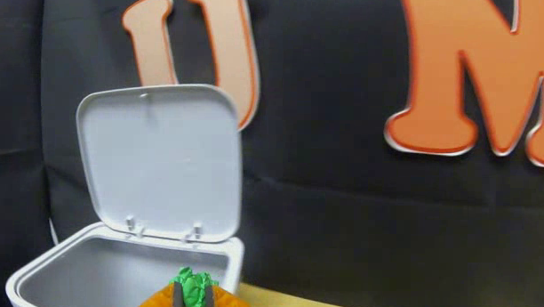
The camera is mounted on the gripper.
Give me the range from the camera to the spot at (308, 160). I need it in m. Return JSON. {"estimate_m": 0.387}
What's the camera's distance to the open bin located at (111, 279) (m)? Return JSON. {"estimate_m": 0.312}
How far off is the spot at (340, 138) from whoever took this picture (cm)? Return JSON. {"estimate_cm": 36.1}
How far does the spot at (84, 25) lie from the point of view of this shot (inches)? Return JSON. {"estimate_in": 19.0}
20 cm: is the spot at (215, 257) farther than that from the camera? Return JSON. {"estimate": true}
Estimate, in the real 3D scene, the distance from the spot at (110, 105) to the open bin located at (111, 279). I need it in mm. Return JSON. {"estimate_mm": 274}
